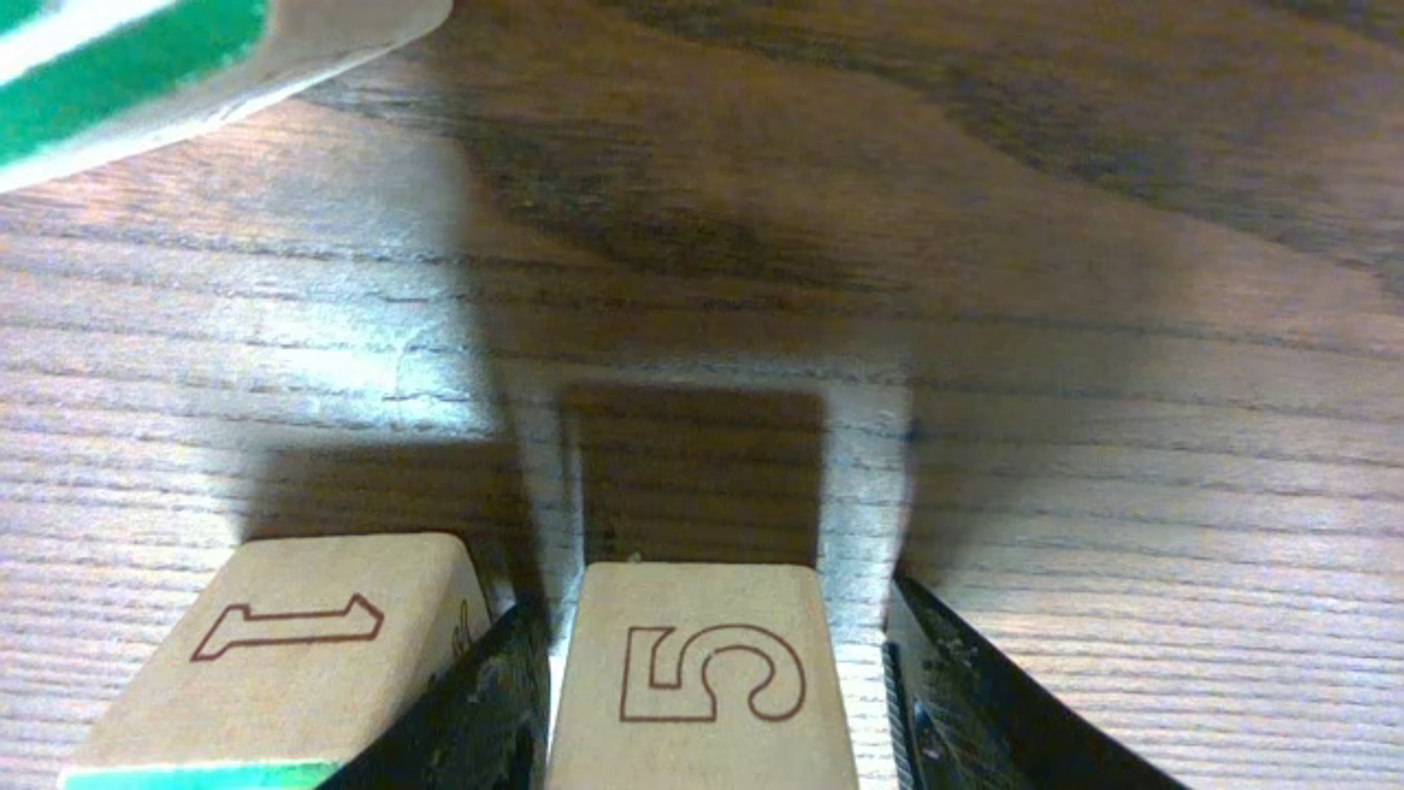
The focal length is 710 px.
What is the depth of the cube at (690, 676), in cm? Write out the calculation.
Actual span ≈ 2.9 cm
Edge pixels: (564, 676), (836, 676)
Apparent span = 836 − 564 = 272 px
Distance from the camera = focal length × actual span ÷ apparent span = 710 × 2.9 ÷ 272 = 7.6 cm
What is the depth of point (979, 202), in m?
0.07
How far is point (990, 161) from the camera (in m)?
0.07
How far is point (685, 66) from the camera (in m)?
0.06
